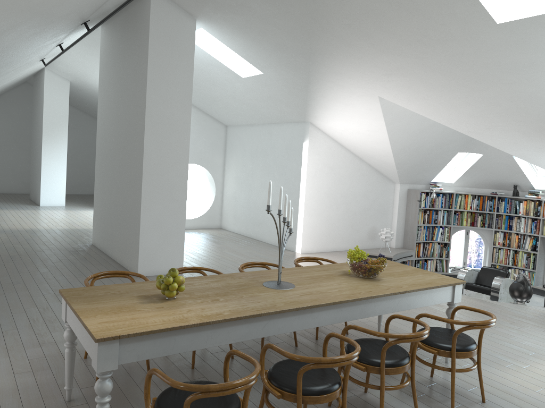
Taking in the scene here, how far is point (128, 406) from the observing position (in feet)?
11.0

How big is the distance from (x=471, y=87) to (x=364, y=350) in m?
3.83

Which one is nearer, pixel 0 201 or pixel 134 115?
pixel 134 115

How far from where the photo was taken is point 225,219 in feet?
39.1

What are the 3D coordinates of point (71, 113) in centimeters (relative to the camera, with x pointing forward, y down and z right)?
(1827, -294, -780)

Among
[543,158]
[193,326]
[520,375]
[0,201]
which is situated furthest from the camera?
[0,201]

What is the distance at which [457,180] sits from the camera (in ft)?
35.8

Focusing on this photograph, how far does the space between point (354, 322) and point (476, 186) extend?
273 inches

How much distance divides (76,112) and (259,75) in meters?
12.8

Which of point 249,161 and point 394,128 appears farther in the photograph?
point 249,161

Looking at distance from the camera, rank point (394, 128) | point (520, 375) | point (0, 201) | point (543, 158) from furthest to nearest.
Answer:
point (0, 201) > point (394, 128) > point (543, 158) > point (520, 375)

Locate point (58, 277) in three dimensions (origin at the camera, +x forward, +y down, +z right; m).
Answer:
(6.58, 1.22, -2.99)

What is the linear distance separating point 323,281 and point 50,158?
1257cm

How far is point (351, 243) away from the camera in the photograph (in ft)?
33.2

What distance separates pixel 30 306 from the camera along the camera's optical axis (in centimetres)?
529

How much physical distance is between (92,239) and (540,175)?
9.44 metres

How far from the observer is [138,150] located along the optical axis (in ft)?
22.8

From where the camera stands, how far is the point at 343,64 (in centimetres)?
649

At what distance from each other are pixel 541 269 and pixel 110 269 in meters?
8.85

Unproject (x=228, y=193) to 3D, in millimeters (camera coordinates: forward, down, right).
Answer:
(11840, 81, -1102)

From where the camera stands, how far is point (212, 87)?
9.61 meters

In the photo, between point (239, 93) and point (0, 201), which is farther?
point (0, 201)

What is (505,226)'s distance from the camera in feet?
34.9
